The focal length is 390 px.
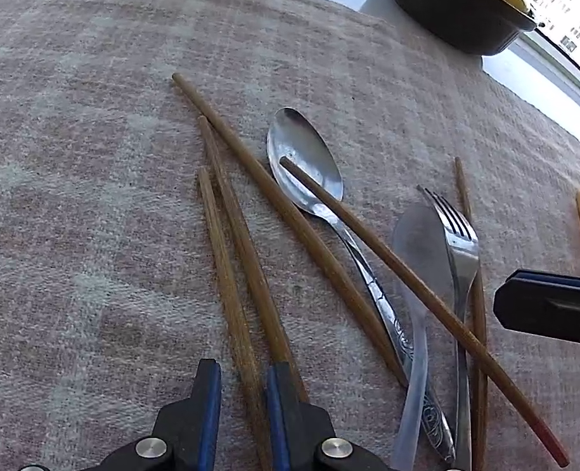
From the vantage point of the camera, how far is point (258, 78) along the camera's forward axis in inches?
7.74

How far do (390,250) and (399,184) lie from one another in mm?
41

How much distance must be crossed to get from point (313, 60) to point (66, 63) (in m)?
0.140

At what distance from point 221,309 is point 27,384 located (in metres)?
0.073

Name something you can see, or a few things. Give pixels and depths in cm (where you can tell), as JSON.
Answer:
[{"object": "metal fork", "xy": [458, 253], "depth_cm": 16.8}, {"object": "metal spoon", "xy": [305, 166], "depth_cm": 16.8}, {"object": "clear plastic spoon", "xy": [417, 267]}]

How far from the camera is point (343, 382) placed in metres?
0.137

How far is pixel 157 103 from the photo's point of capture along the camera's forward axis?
0.547ft

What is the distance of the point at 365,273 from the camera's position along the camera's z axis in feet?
0.513

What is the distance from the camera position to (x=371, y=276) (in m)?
0.156

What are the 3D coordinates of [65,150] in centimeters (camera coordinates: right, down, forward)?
(-9.1, -3.7, 14.0)

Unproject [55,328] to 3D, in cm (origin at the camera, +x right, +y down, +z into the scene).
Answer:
(-7.7, 3.0, 10.9)

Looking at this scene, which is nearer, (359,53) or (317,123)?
(317,123)

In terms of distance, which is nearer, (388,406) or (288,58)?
(388,406)

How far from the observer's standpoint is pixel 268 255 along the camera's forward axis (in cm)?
15.0

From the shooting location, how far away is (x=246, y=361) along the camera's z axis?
0.416 ft

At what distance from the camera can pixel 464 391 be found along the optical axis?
15.1 cm

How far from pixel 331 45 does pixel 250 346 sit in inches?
7.91

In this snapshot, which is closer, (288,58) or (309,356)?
(309,356)
